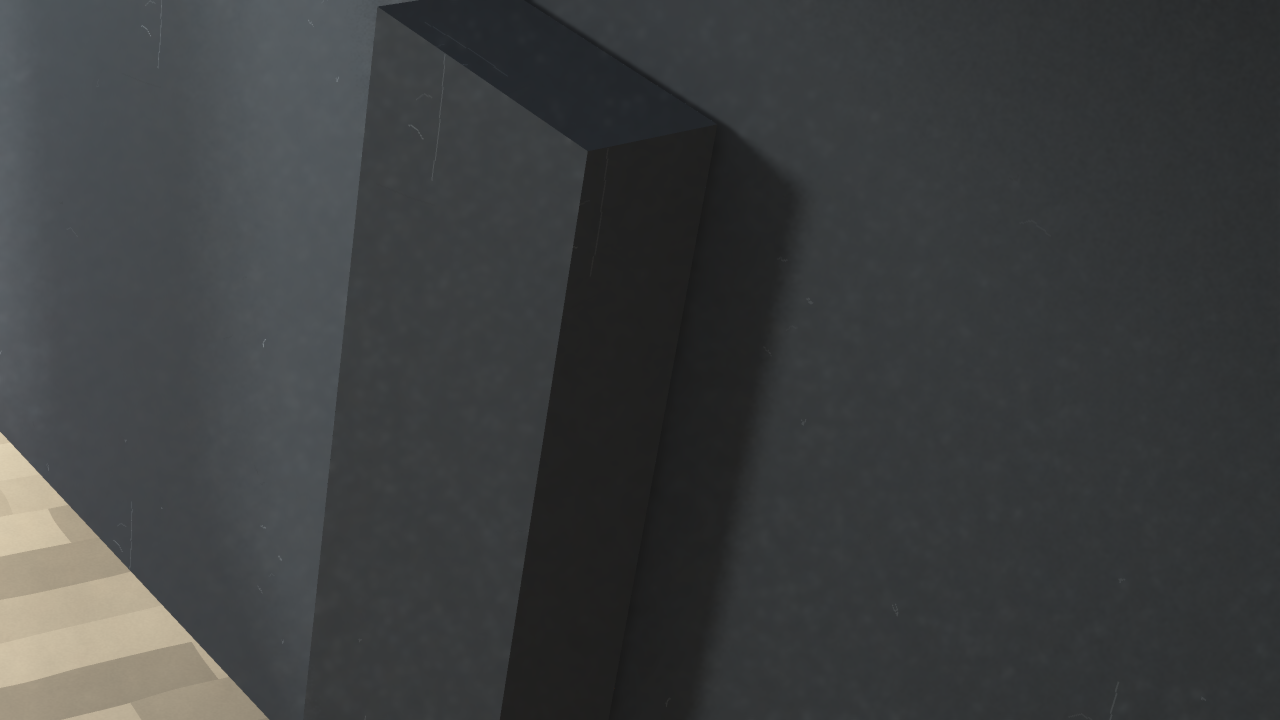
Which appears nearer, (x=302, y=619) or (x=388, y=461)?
(x=388, y=461)

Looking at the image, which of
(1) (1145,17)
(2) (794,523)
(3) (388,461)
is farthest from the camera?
(3) (388,461)

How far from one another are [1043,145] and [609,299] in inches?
3.13

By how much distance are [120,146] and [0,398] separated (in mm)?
107

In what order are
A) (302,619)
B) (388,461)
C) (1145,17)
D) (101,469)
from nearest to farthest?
(1145,17) → (388,461) → (302,619) → (101,469)

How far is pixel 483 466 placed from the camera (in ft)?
1.296

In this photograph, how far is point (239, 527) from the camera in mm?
522

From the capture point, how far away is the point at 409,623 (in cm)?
42.4

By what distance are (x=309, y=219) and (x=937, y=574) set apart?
0.551 ft

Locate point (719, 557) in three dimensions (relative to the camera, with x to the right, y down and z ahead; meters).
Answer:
(0.013, 0.032, 0.396)

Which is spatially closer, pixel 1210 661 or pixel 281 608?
pixel 1210 661

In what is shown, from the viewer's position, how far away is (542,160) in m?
0.365

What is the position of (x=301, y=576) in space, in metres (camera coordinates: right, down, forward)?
(-0.070, 0.045, 0.506)

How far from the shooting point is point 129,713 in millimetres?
664

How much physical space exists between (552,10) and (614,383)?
6.3cm

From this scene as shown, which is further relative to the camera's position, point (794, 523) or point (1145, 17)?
point (794, 523)

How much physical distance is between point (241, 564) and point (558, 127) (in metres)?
0.196

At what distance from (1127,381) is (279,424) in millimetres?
225

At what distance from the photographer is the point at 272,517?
0.510m

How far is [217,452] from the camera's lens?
20.59 inches

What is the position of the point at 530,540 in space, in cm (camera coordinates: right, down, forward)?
(-1.7, 2.9, 39.0)

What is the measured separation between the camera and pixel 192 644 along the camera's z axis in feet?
2.277

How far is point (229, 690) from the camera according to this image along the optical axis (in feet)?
2.228
